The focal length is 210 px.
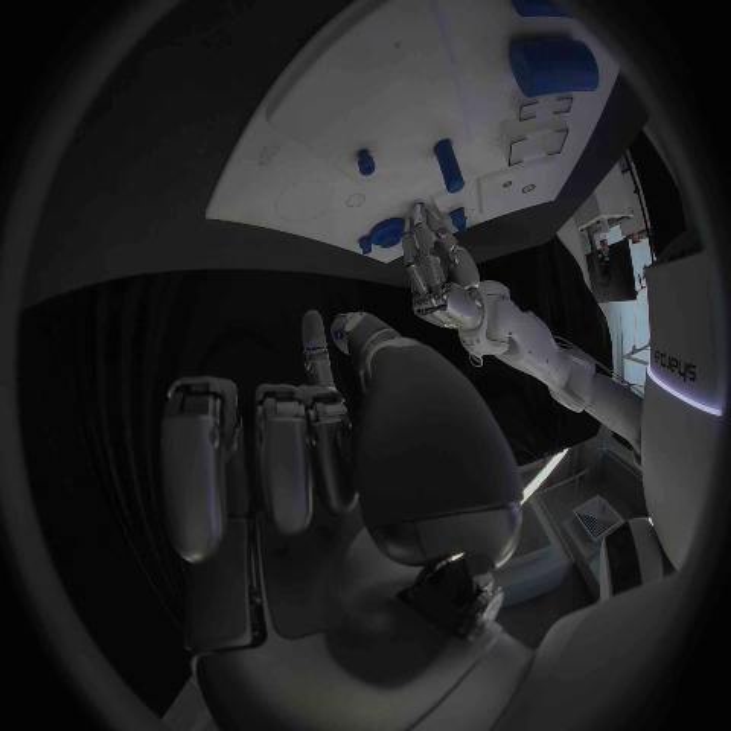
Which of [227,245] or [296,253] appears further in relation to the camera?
[296,253]

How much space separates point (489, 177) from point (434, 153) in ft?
0.381

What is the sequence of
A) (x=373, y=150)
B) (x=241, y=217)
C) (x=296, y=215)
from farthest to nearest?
(x=296, y=215) → (x=241, y=217) → (x=373, y=150)

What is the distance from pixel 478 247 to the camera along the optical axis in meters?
0.498

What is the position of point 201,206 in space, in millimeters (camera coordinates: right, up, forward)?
(-148, 118, 136)

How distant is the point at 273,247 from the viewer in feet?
0.836

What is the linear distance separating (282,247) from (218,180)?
141mm

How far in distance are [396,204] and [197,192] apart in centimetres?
22.9

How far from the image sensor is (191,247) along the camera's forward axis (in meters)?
0.175

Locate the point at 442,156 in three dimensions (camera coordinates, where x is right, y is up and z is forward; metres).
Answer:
(0.070, 0.142, 0.132)

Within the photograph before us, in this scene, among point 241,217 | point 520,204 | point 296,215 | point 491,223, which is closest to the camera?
point 241,217

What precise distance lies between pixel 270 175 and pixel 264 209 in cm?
4.3

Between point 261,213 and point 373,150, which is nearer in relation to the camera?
point 373,150

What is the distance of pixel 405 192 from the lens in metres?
0.215

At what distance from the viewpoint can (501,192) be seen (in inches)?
8.58

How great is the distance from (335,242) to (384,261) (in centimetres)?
17.8

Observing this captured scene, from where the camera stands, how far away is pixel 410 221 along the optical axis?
275 mm

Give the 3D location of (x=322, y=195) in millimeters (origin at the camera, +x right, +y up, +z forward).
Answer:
(-41, 144, 190)

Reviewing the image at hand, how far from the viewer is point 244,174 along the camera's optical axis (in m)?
0.125

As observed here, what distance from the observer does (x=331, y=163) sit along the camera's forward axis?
0.137 metres

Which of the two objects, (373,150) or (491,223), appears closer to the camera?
(373,150)

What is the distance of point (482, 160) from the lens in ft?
0.540

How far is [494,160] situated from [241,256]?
1.108 ft
